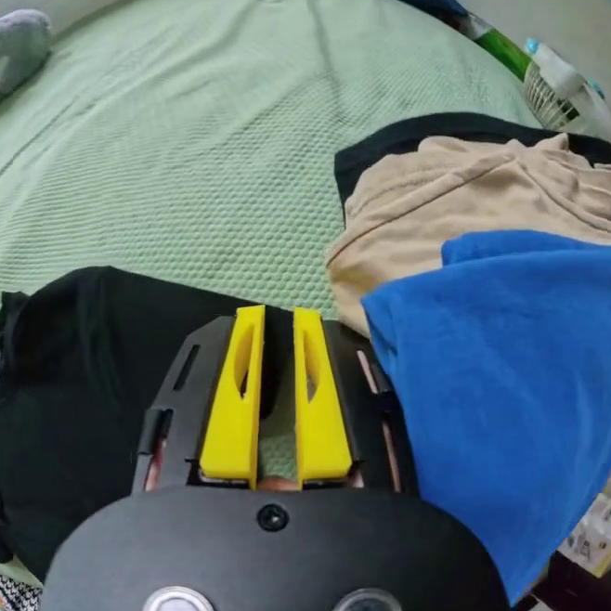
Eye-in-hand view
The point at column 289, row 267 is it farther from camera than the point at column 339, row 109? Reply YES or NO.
NO
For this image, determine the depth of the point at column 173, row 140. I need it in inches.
8.5
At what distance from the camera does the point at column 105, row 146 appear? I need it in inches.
8.4
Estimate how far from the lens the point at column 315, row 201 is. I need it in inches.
8.2
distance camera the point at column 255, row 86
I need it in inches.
9.3
